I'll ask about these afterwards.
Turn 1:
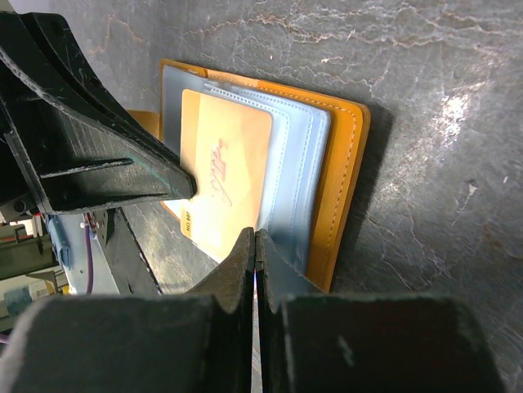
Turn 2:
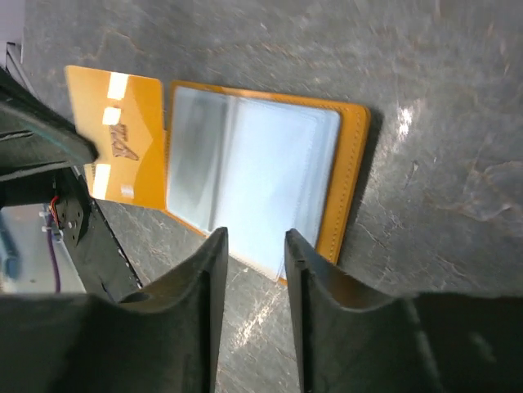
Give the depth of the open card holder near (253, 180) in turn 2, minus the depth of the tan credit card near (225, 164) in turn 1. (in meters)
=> 0.032 m
